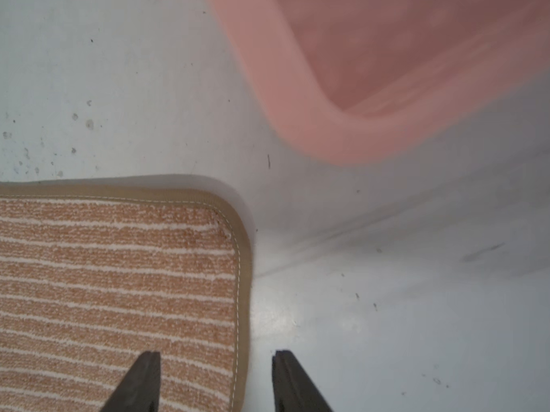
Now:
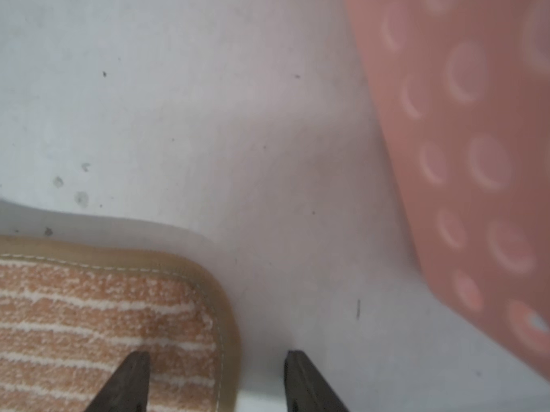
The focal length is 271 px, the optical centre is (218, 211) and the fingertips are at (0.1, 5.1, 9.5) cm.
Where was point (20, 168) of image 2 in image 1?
[52, 113]
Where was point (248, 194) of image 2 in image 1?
[187, 98]
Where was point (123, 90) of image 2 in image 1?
[103, 49]
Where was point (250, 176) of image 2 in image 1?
[186, 86]
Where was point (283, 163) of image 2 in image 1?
[205, 72]
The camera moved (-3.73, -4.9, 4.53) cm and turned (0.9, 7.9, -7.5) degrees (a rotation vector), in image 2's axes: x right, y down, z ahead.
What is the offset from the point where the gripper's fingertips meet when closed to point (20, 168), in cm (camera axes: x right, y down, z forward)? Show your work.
Same point in image 1: (52, 113)
Lens distortion: small, but non-square pixels can throw off triangulation
Depth by eye ≈ 9.6 cm
Right of the camera = (x − centre x) × depth ÷ focal length = (20 − 218) × 9.6 ÷ 271 = -7.0 cm
Down from the camera = (y − centre y) × depth ÷ focal length = (168 − 211) × 9.6 ÷ 271 = -1.5 cm
Offset = (right, down, depth) − fingertips = (-7.0, -1.5, 9.6) − (0.1, 5.1, 9.5) = (-7.1, -6.6, 0.1) cm
Between the fingers? no
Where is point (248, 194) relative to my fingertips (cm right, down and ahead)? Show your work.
Same point in image 1: (187, 98)
Lens distortion: small, but non-square pixels can throw off triangulation
Depth by eye ≈ 9.1 cm
Right of the camera = (x − centre x) × depth ÷ focal length = (248 − 218) × 9.1 ÷ 271 = 1.0 cm
Down from the camera = (y − centre y) × depth ÷ focal length = (194 − 211) × 9.1 ÷ 271 = -0.6 cm
Offset = (right, down, depth) − fingertips = (1.0, -0.6, 9.1) − (0.1, 5.1, 9.5) = (0.9, -5.7, -0.4) cm
Between the fingers? no
